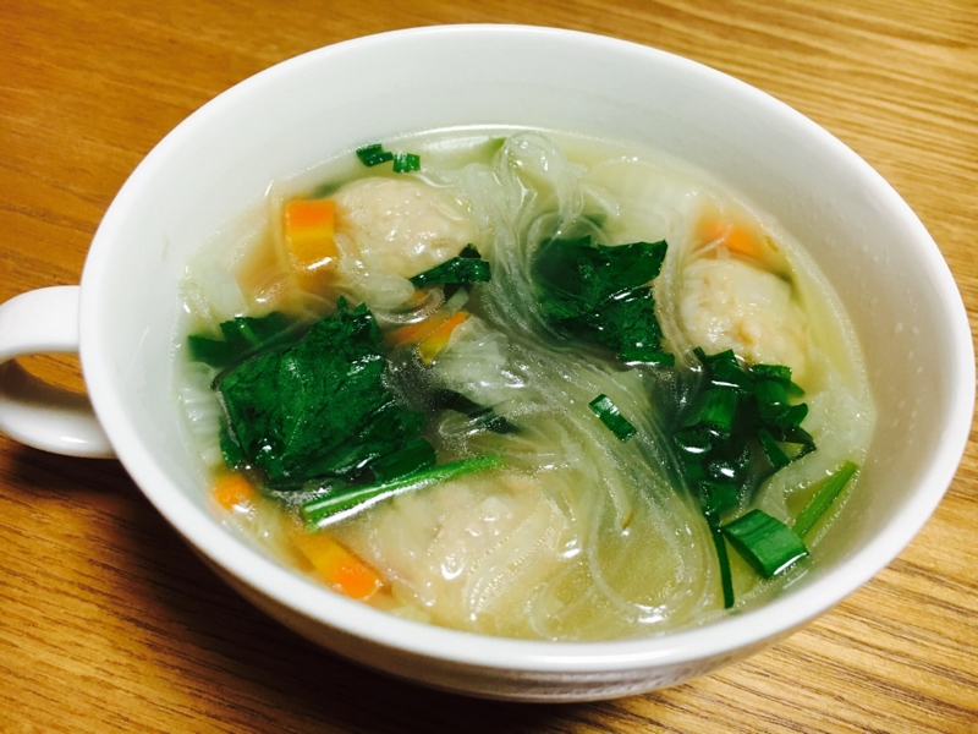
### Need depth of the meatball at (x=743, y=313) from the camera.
approximately 165 millimeters

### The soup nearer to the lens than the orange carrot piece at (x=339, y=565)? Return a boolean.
false

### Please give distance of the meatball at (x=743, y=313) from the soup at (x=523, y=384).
approximately 36 millimeters

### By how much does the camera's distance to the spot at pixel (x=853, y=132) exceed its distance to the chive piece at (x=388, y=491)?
approximately 74 millimeters

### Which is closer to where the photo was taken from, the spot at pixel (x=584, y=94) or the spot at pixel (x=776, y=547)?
the spot at pixel (x=776, y=547)

